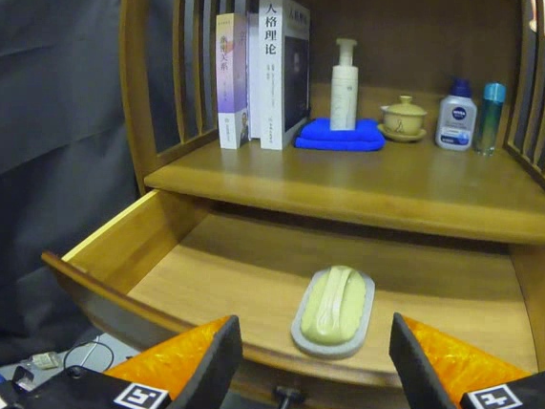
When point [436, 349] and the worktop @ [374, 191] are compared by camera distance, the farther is the worktop @ [374, 191].
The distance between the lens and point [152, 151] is 39.9 cm.
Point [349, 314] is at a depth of 27.6 cm.
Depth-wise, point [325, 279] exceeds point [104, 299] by 9.8 cm.
